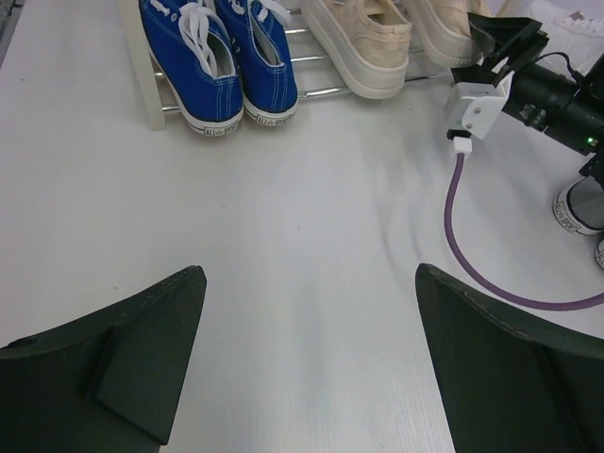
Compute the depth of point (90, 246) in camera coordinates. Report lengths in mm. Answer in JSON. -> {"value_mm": 368}
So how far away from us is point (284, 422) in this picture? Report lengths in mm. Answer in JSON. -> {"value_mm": 325}
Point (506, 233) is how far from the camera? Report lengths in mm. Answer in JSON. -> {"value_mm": 454}
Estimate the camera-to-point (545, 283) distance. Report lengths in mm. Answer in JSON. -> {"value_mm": 430}
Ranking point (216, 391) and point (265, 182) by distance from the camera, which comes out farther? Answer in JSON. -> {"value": "point (265, 182)"}
